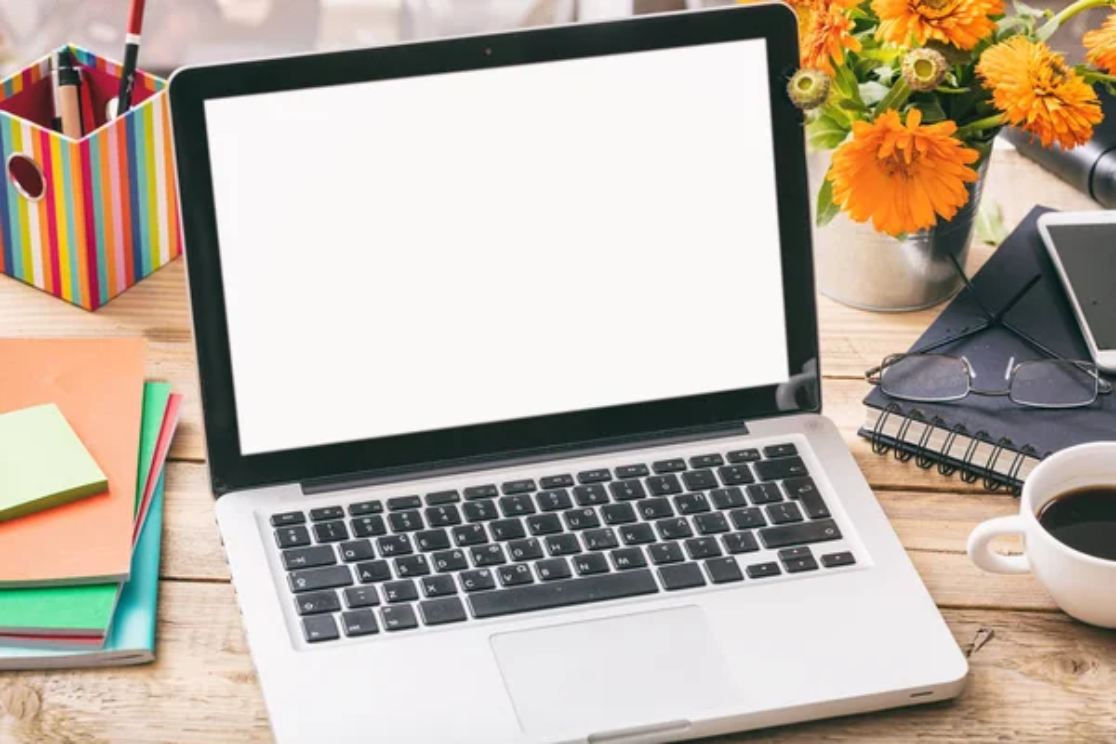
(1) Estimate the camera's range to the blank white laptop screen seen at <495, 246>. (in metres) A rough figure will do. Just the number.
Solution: 1.17
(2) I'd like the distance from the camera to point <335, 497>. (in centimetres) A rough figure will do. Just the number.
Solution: 114
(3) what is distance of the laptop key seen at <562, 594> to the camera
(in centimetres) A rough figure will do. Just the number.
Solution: 110
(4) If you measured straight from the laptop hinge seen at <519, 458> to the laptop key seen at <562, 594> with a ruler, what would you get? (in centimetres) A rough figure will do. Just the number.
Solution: 10
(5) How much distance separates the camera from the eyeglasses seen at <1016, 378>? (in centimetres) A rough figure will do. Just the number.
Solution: 125
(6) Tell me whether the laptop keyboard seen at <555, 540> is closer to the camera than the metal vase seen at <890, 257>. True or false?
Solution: True.
